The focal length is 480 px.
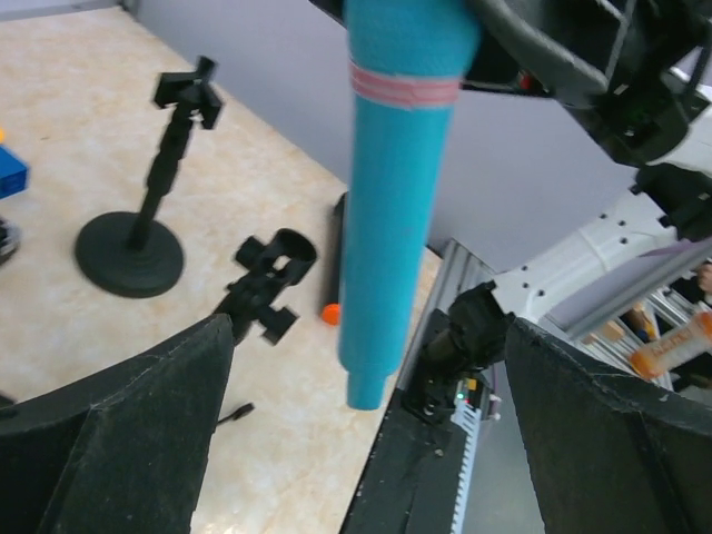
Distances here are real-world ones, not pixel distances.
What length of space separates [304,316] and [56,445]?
53.8 centimetres

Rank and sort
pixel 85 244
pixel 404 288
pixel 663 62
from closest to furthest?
pixel 404 288 → pixel 663 62 → pixel 85 244

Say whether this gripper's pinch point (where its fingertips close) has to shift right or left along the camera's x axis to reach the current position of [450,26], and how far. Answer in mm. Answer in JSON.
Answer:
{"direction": "right", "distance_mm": 25}

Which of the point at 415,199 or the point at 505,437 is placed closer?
the point at 415,199

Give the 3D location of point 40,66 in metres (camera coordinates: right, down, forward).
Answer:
(-0.413, -0.263, 0.630)

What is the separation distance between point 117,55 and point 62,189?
0.311 meters

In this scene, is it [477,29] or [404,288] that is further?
[404,288]

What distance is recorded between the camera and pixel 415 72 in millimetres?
142

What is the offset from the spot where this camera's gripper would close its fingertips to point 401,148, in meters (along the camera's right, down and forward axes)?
(0.013, -0.059, 0.010)

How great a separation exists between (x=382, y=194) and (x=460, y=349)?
0.469m

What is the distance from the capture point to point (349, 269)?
198 millimetres

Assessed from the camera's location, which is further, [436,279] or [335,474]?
[436,279]

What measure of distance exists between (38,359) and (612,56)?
0.465 metres

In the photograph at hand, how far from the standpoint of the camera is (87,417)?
0.075 metres

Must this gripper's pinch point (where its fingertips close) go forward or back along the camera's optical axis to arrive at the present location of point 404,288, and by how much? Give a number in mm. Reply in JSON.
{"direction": "forward", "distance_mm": 50}

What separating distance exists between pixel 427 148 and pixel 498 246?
771 mm

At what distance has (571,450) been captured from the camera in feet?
0.321

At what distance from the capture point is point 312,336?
590mm

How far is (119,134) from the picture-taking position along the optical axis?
0.630 metres

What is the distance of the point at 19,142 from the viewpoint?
0.539 metres

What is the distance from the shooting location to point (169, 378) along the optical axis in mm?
105

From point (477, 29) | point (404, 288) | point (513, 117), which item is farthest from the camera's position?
point (513, 117)

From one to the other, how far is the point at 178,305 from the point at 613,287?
719 mm

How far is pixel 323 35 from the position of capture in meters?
0.788

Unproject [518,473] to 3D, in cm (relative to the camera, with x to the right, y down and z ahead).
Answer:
(21.4, 27.1, 62.4)

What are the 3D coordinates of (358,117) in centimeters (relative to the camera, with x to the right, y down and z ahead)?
(0.1, -5.0, 15.9)

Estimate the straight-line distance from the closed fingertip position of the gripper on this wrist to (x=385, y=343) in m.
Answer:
0.069
